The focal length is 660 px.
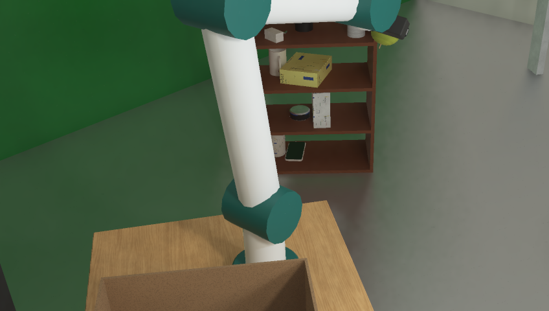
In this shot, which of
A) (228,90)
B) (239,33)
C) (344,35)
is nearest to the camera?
(239,33)

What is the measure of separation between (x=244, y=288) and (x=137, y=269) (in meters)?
0.40

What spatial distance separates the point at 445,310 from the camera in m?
2.04

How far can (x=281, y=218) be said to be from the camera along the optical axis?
114.1 cm

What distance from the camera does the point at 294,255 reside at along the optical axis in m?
1.26

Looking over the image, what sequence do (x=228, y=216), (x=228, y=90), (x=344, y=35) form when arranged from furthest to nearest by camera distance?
(x=344, y=35) → (x=228, y=216) → (x=228, y=90)

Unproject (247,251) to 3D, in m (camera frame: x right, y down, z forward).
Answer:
(-0.049, 0.175, 1.204)

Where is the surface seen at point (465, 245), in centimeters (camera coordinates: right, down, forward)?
(66.7, 31.4, 230.5)

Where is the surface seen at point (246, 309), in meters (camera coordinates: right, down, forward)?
(-0.043, 0.234, 1.002)

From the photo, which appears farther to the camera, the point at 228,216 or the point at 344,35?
the point at 344,35

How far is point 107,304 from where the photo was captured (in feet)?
3.14

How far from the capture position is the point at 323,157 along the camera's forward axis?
2.84 metres

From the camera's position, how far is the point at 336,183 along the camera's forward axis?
2.68m

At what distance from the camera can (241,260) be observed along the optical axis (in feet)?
4.12

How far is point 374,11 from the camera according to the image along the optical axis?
3.518 feet

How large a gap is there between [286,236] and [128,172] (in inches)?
70.26

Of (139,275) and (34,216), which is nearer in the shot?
(139,275)

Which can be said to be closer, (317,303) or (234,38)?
(234,38)

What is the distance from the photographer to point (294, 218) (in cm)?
117.6

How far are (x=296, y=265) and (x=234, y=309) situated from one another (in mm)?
122

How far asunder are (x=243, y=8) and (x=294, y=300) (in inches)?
17.34

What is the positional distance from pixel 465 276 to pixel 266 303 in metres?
1.34

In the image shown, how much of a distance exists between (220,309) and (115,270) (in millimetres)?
385
